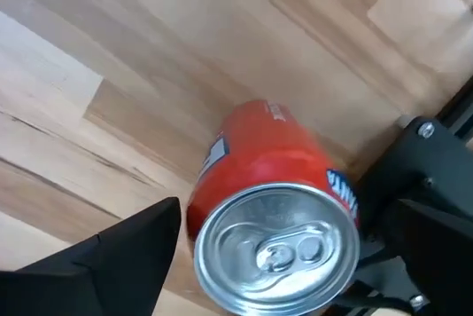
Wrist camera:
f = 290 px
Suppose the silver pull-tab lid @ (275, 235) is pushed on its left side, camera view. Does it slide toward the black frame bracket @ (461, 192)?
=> yes
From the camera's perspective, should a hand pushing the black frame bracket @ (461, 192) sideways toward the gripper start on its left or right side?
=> right
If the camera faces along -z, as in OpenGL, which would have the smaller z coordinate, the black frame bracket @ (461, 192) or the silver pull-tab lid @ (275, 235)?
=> the black frame bracket
